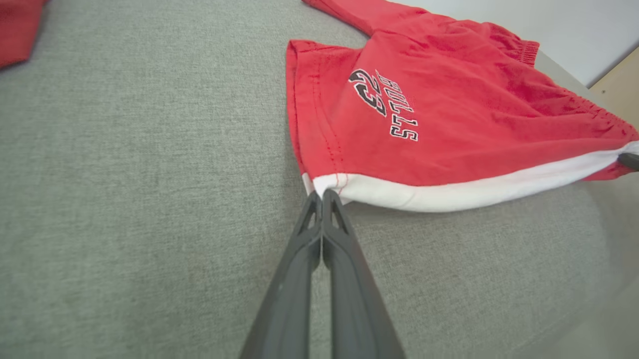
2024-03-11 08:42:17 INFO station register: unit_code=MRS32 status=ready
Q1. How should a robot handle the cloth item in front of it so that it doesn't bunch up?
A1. Pinch it gently by two corners of an edge and keep that edge lightly taut while moving it slowly.

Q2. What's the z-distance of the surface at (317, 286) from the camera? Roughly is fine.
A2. Around 113 millimetres.

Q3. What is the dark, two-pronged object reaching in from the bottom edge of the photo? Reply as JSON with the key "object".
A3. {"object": "gripper jaws"}

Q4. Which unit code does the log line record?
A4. The log line records the unit code MRS32.

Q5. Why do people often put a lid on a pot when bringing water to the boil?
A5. A lid traps heat and steam, so the water boils sooner and less energy is used.

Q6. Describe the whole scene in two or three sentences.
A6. A red garment with white trim and printed lettering lies on a grey-green textured surface, with its white edge held up at the right side of the view. The dark jaws of a gripper reach in from the bottom and meet a corner of the garment. Part of another red item shows at the top left.

